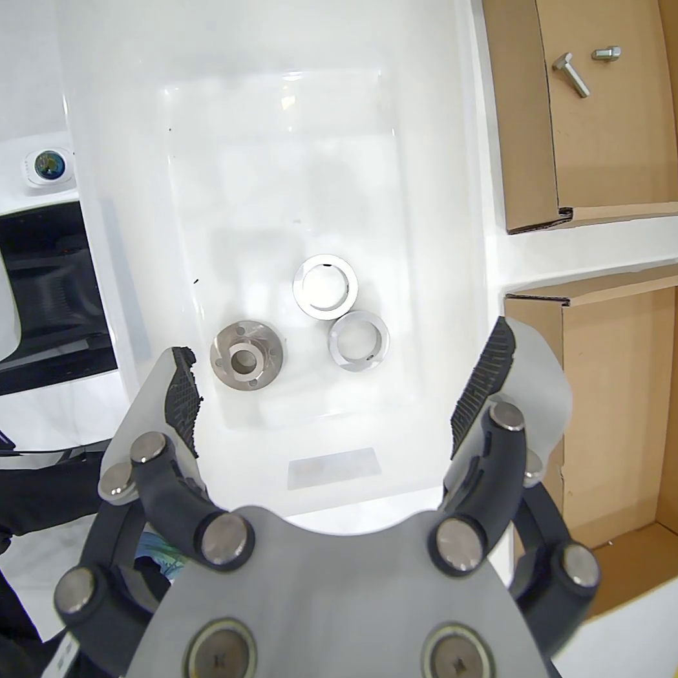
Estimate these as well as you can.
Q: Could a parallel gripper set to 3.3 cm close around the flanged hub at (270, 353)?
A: no
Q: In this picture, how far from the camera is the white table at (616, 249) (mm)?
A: approximately 278 mm
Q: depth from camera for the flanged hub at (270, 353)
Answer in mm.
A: approximately 244 mm
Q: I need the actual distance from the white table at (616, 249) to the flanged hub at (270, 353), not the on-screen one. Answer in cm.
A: approximately 33.5 cm
